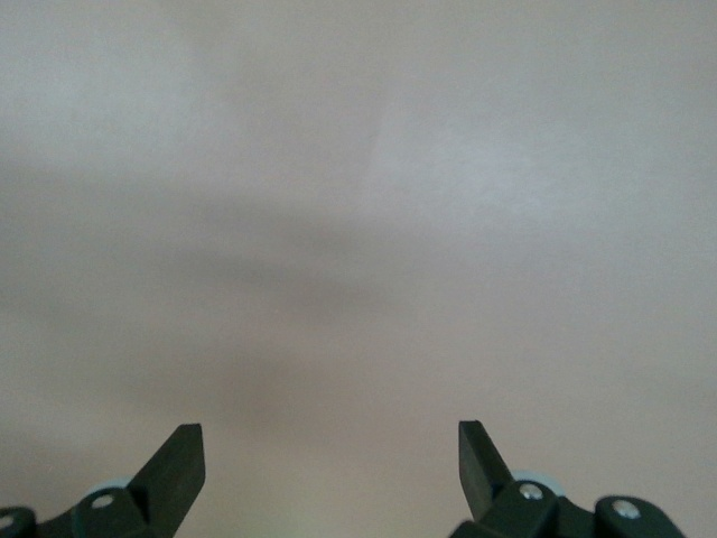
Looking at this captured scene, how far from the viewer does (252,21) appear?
55.4cm

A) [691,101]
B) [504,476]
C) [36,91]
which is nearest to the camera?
[504,476]

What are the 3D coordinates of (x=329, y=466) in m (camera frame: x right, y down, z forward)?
(-0.048, 0.302, 0.665)

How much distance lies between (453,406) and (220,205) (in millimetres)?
435

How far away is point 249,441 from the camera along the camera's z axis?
2.205 feet

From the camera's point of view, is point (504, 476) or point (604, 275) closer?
point (504, 476)

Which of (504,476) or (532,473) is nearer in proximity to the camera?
(504,476)

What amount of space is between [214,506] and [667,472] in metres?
0.683

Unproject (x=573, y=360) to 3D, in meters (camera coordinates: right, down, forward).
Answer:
(0.290, 0.123, 0.590)

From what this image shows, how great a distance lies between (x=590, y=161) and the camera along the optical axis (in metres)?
0.542

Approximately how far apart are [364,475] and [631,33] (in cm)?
69.1

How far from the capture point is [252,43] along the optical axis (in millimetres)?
559

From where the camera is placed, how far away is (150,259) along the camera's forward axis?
623 millimetres

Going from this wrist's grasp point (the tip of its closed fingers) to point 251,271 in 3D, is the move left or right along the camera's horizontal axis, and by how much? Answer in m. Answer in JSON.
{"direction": "left", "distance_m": 0.145}

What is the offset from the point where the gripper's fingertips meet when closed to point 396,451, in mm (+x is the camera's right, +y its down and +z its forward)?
(63, 210, 483)

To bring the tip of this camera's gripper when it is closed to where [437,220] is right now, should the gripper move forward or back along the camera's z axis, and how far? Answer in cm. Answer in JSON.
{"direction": "forward", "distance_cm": 41.5}

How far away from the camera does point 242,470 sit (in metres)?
0.684

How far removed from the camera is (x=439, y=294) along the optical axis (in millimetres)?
596

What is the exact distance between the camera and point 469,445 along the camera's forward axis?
0.440ft

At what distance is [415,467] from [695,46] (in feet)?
2.144

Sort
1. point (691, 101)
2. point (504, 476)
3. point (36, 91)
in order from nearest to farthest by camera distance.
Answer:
point (504, 476)
point (691, 101)
point (36, 91)

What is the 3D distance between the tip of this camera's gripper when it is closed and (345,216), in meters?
0.448

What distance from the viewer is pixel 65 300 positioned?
0.651m

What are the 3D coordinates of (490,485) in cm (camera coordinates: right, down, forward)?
(3.4, 5.8, 11.5)

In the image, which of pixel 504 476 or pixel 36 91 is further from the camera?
pixel 36 91

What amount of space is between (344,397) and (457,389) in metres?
0.165

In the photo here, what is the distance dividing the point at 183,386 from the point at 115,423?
0.134 m
